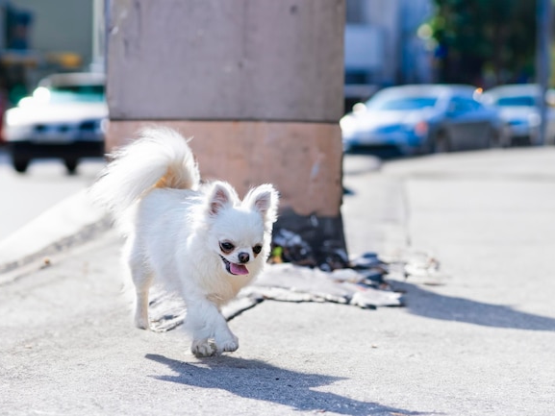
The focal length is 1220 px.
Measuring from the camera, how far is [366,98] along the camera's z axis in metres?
38.2

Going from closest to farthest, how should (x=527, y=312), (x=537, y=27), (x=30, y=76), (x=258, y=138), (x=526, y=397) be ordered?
(x=526, y=397)
(x=527, y=312)
(x=258, y=138)
(x=30, y=76)
(x=537, y=27)

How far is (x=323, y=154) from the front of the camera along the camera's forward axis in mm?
8970

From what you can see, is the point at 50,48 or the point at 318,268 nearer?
the point at 318,268

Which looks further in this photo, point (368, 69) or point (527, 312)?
point (368, 69)

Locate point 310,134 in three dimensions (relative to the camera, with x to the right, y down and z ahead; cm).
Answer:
(24, -54, 893)

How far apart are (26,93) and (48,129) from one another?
23.1m

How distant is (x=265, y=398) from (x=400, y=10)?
5311cm

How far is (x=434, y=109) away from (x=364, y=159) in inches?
138

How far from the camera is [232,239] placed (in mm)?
5569

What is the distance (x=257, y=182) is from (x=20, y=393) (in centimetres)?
405

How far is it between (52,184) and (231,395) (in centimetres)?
1320

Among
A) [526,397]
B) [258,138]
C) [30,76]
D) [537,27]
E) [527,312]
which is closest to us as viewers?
[526,397]

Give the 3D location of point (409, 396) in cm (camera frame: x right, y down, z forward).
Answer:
(56, 80, 520)

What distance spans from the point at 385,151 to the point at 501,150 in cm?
331

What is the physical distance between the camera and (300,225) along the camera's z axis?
8923 mm

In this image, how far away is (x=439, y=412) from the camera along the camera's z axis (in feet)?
16.1

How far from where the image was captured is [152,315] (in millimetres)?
7028

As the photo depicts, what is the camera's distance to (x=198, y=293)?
19.3 feet

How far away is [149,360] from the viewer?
19.2ft

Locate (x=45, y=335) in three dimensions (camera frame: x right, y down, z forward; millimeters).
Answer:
(-1248, 689, 6561)

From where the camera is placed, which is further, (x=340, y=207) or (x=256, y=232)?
(x=340, y=207)

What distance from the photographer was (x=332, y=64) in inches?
356
